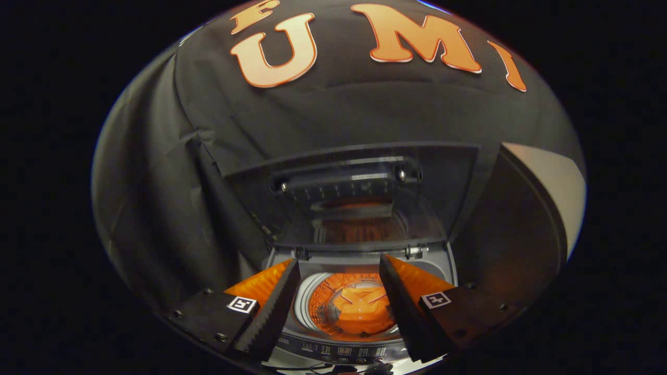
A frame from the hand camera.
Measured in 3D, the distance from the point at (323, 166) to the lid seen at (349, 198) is 61 millimetres.
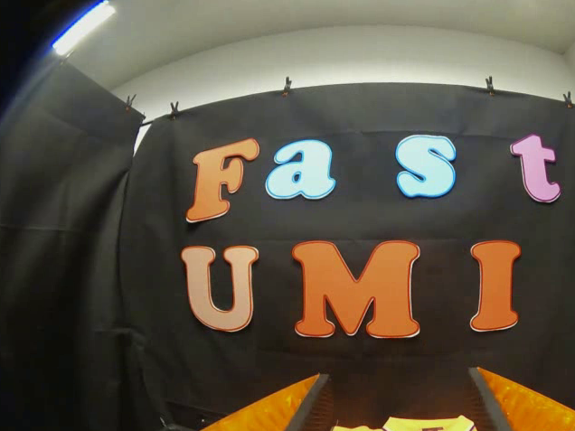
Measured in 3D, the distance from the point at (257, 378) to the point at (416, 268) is 671 millimetres.
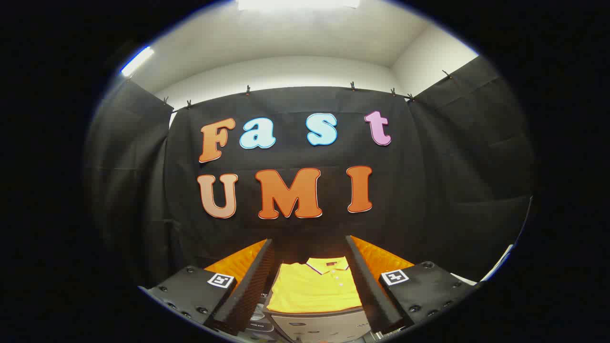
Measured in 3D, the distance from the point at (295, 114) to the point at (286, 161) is 378 millimetres.
